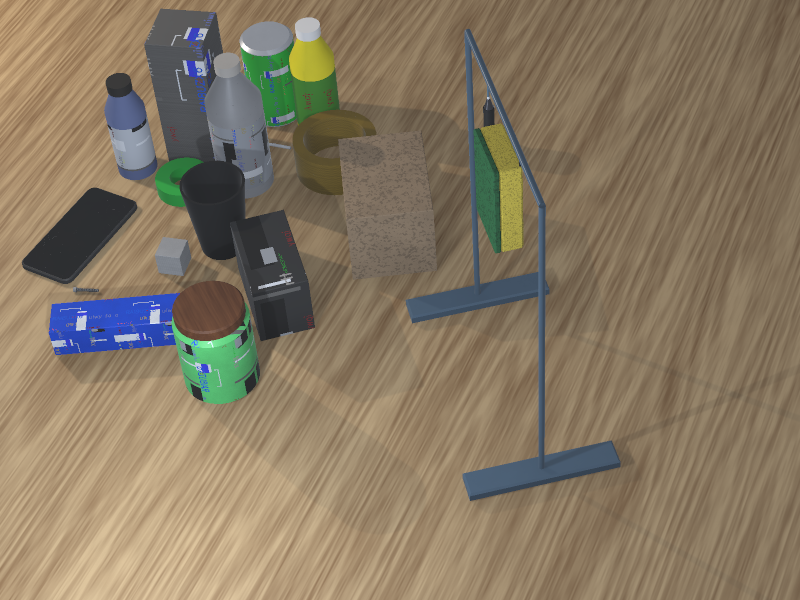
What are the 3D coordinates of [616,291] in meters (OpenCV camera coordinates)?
(0.245, -0.010, 1.911)

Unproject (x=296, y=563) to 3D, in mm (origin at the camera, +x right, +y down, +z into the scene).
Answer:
(-103, 262, 1684)

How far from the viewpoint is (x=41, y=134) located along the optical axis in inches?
84.95

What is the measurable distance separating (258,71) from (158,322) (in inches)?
14.91

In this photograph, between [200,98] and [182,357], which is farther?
[200,98]

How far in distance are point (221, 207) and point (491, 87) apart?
1.483ft

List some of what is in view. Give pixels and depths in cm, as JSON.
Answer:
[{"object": "cup", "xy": [214, 205], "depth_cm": 190.4}, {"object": "jar", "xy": [215, 342], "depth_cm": 175.8}]

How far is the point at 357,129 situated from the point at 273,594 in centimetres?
65.1

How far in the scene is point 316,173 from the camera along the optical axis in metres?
2.028

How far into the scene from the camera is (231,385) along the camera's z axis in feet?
5.929

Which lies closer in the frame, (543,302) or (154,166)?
(543,302)

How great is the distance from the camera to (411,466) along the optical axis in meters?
1.759

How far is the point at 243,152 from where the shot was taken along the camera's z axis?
2000 millimetres

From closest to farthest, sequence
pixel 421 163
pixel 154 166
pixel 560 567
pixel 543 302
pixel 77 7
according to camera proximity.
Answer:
pixel 543 302 < pixel 560 567 < pixel 421 163 < pixel 154 166 < pixel 77 7

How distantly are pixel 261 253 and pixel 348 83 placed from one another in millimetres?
399

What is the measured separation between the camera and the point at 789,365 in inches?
71.72

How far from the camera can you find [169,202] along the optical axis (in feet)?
6.725

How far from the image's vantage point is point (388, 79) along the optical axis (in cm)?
219.2
